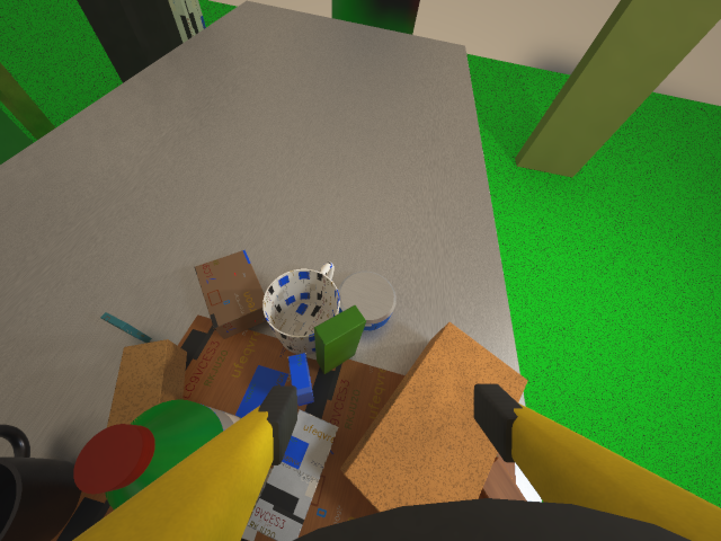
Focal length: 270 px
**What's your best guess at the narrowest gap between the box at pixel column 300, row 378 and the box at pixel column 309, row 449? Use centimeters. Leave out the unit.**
0.6

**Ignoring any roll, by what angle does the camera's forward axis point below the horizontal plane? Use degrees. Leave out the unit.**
56

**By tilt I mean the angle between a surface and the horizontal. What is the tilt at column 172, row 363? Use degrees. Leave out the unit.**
90

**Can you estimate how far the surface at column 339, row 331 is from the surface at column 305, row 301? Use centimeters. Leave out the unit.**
15.3

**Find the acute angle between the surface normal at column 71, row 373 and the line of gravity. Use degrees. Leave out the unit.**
0

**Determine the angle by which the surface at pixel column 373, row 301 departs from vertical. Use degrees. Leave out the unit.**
90

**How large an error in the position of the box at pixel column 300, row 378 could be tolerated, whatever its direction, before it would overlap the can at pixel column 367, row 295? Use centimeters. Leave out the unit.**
7.9

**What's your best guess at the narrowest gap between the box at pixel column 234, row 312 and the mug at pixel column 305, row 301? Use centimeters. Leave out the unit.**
0.7

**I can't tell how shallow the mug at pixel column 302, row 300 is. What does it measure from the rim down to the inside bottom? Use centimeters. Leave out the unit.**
8.2

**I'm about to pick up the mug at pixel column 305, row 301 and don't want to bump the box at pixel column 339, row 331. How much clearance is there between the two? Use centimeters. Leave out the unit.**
0.5

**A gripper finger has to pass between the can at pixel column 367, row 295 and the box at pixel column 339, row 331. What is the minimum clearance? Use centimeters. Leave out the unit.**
2.3

